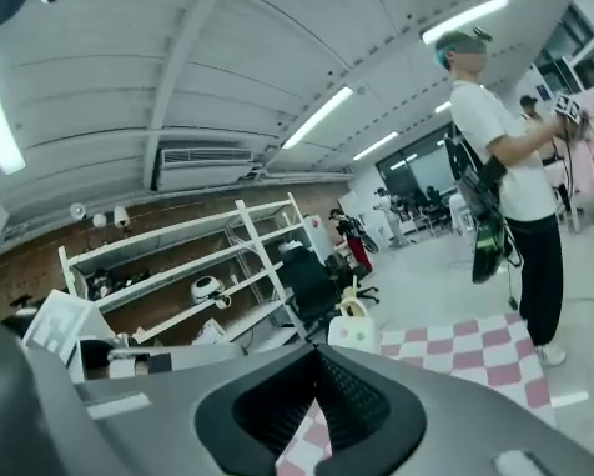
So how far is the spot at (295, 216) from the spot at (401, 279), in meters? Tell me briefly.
My estimate is 1.94 meters.
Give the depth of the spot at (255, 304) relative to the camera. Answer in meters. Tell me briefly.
Looks like 2.59 meters.
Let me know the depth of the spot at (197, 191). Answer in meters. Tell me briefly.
2.57 meters or so.
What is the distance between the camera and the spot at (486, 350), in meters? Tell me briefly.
Maybe 0.30 meters.
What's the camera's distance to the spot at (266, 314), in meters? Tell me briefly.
About 2.07 meters.
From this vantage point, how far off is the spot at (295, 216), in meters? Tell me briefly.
That's 3.09 meters.
